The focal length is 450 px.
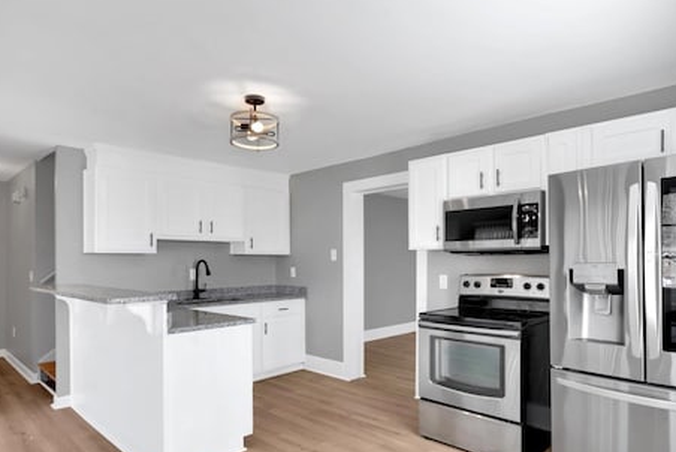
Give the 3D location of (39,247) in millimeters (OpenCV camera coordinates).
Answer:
(-3051, 236, 4700)

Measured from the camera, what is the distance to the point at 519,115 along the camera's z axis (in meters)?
3.45

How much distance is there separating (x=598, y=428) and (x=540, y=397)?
60 centimetres

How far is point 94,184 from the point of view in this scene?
420 centimetres

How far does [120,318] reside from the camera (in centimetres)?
307

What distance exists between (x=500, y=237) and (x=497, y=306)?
0.64 meters

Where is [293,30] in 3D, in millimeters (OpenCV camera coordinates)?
(-206, -914, 2222)

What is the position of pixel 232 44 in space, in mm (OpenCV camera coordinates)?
(-524, -900, 2354)

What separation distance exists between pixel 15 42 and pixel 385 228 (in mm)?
6097

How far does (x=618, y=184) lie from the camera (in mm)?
2314

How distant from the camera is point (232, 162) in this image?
5.01 m

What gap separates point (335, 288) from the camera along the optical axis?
5.02 metres

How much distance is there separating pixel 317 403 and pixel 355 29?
3.13m

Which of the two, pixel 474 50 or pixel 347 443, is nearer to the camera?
pixel 474 50

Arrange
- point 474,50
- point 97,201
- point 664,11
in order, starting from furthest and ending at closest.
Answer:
1. point 97,201
2. point 474,50
3. point 664,11

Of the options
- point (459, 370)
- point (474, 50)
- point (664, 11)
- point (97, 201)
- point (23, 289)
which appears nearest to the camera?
point (664, 11)

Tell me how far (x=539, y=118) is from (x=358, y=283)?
2.47 m

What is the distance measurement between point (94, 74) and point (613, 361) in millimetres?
3252

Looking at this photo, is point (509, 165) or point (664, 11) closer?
point (664, 11)

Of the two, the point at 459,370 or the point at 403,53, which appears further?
the point at 459,370

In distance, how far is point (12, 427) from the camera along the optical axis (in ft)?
11.4

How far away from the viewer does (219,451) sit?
2843 millimetres

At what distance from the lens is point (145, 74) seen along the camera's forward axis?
106 inches
